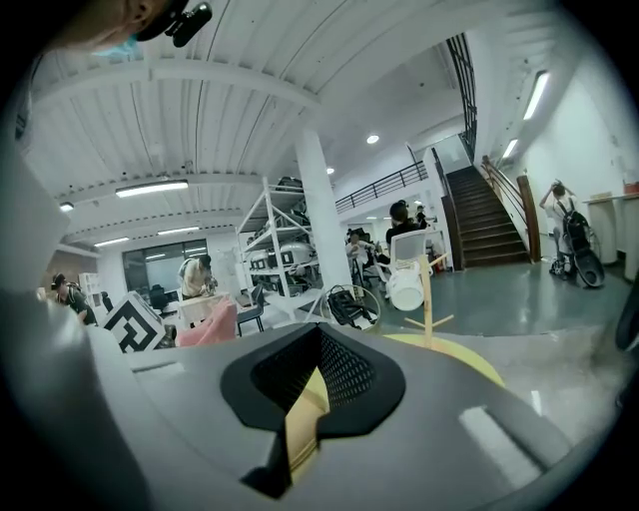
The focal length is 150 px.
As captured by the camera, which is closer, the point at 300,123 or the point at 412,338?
the point at 412,338

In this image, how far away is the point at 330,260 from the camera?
153.7 cm

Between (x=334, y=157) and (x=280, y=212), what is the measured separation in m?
5.871

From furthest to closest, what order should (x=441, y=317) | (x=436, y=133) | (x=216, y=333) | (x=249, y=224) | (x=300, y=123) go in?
(x=436, y=133), (x=249, y=224), (x=300, y=123), (x=441, y=317), (x=216, y=333)

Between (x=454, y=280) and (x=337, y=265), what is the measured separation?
1735 mm

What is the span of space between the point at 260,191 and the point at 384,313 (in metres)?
3.212

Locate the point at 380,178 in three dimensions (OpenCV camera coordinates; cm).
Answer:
(275.4, -334.4, 629.6)

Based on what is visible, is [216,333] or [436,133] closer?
[216,333]

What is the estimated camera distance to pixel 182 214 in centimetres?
318.2

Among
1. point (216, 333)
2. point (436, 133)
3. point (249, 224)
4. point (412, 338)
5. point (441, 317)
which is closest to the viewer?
point (412, 338)

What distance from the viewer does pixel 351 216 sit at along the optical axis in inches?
290.59

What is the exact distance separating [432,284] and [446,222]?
109.3cm

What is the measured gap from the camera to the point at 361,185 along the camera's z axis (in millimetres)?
7049

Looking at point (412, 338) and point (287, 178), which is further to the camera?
point (287, 178)

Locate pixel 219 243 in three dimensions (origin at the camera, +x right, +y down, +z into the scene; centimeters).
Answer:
(-366.0, -27.7, 482.7)

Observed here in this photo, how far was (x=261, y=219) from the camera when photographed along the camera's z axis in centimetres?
227.4

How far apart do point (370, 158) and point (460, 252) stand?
20.660ft

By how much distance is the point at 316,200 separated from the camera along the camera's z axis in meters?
1.558

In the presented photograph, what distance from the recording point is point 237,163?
7.036 feet

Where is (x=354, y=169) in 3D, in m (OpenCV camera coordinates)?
(1.751, -4.218, 7.152)

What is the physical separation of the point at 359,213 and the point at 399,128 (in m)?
4.050

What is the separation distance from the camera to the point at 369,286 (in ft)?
7.962

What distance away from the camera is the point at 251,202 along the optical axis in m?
3.597
